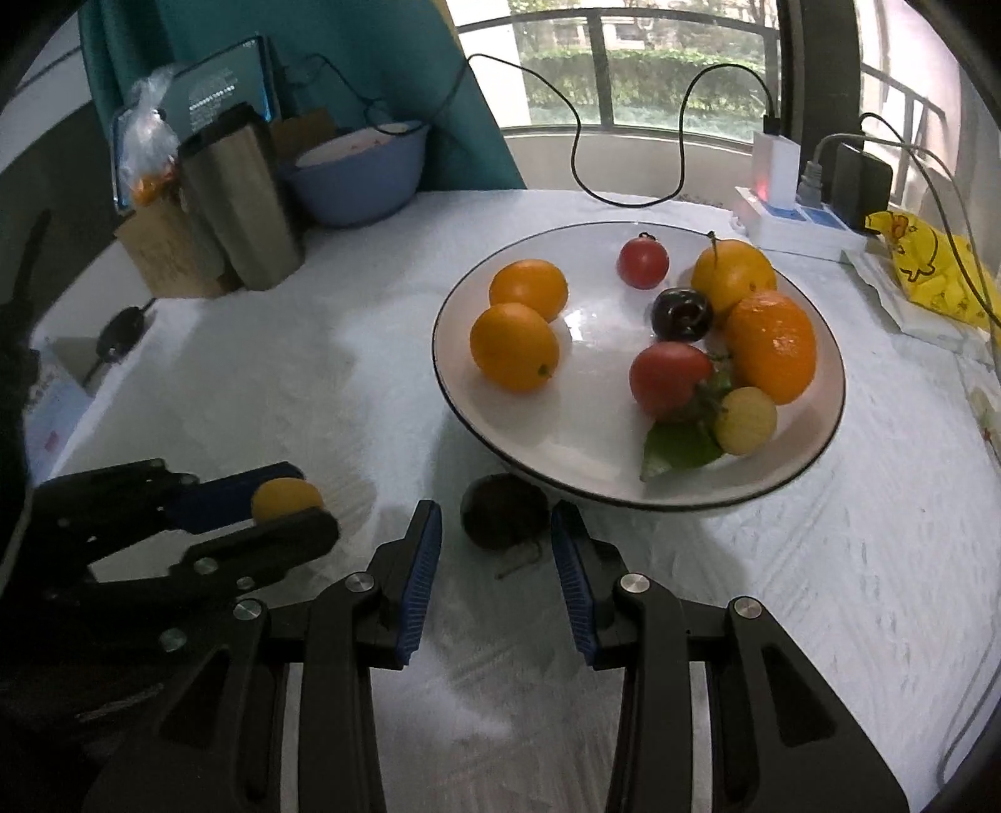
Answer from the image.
Input: 5.7 cm wide hole, the dark round fruit at (504, 510) pass or not
Output: yes
Input: Estimate the distance between the camera and the white dark-rimmed plate at (807, 438). In cm, please. Tell me briefly.
Output: The depth is 9.8 cm.
